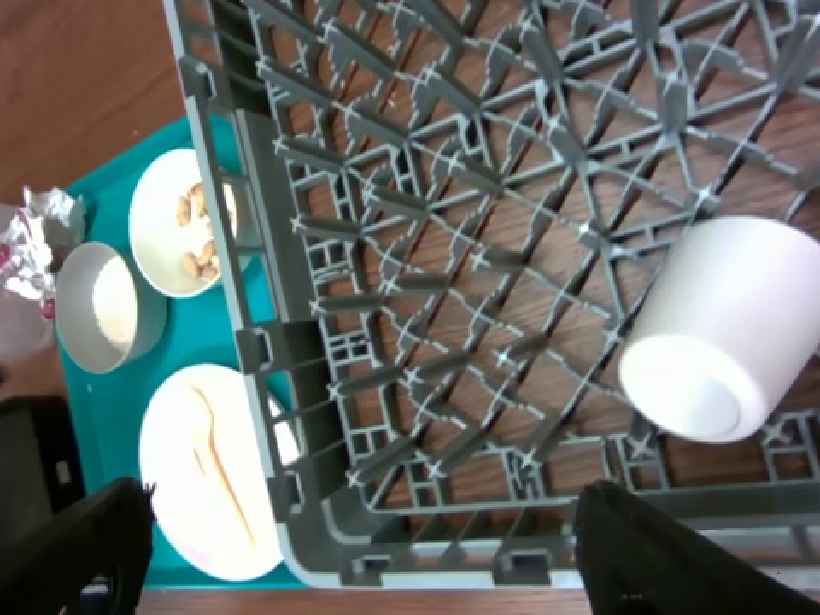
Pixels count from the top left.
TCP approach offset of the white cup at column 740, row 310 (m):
0.129
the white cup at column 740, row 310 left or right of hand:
right
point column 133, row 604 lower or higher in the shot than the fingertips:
lower
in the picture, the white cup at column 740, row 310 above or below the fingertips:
above
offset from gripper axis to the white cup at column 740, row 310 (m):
right 0.151, down 0.022
